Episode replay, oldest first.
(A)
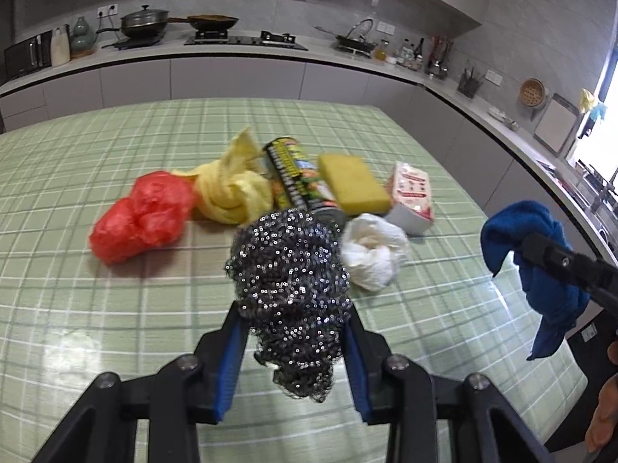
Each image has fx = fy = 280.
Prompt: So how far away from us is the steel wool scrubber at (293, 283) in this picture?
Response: 9.6 centimetres

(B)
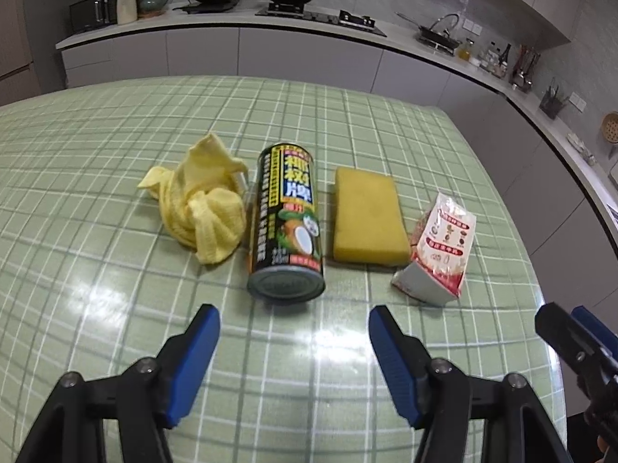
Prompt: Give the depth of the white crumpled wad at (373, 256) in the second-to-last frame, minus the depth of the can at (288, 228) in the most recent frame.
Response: 4.5 centimetres

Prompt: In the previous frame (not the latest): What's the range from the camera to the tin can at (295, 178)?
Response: 25.6 centimetres

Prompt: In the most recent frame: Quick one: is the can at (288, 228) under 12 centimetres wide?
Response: Yes

